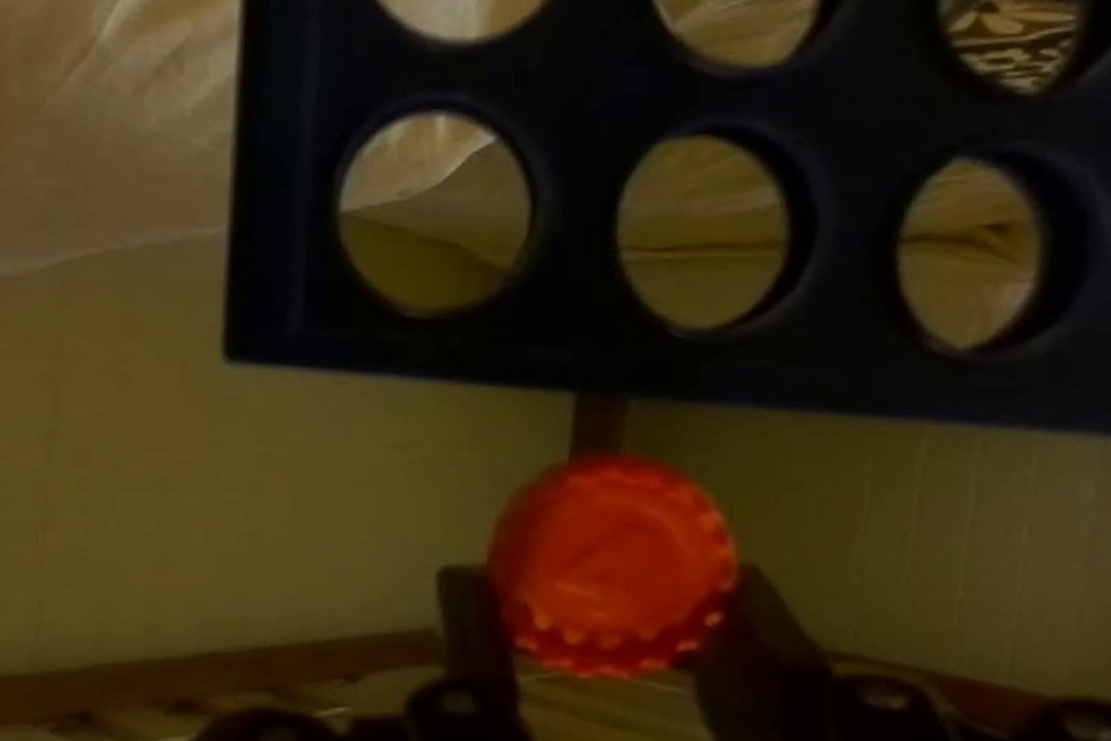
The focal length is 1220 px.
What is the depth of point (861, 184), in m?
0.147
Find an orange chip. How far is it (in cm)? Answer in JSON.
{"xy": [616, 559], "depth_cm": 16.0}
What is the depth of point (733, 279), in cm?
153.7
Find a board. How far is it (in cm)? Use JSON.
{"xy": [858, 115], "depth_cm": 14.6}
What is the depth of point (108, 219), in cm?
52.3
